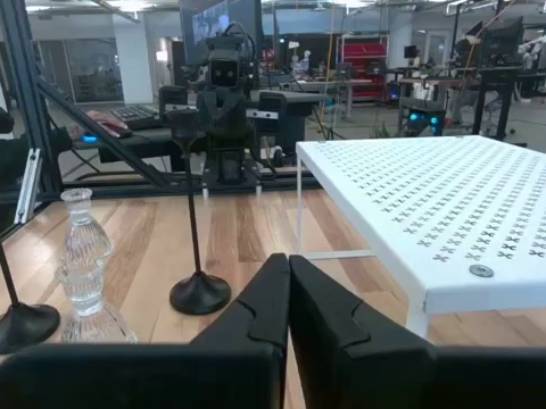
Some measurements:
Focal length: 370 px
1. How much distance separates the camera from pixel <327, 277>?
Depth: 8.9cm.
2. I need to know which of pixel <112, 61> and pixel <258, 341> is farther from the camera.
It's pixel <112, 61>.
3. Now find how far pixel <174, 356> is from pixel <258, 341>.
Around 2.8cm, point to point.
4. Distance of pixel <174, 356> from camera < 8cm? Write 1 for yes and 0 for no.
1
5. Would you say pixel <545, 131> or pixel <319, 285> is farther from the camera?
Pixel <545, 131> is further away.
6. How much distance separates the camera from pixel <76, 40>?
330.8cm from the camera.
7. how far is it pixel <112, 61> to pixel <319, 285>
They're about 392.7cm apart.
